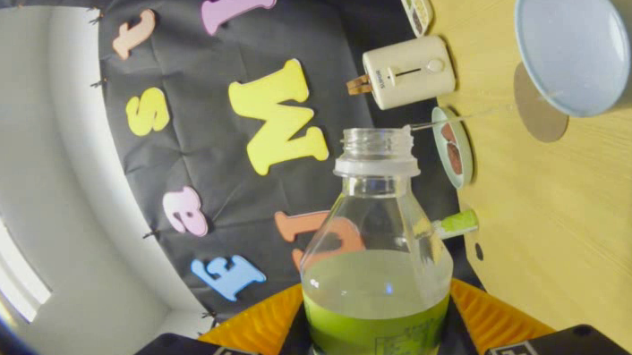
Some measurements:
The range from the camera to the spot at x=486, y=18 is 300 mm.
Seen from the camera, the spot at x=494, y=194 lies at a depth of 500 mm.
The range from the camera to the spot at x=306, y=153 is 912 mm.
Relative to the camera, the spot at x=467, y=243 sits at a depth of 808 mm.
